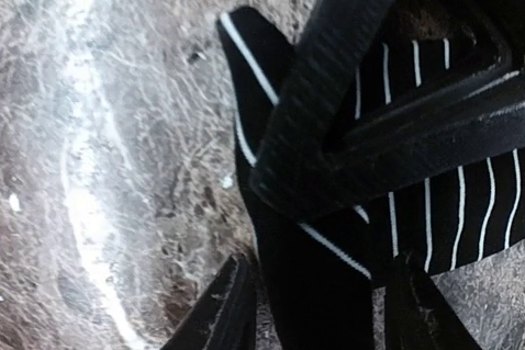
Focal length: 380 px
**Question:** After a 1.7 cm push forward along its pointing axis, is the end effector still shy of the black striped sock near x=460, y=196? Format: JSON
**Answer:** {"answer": true}

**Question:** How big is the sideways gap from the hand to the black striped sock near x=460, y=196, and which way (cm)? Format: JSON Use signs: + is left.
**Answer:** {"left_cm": -4.4}

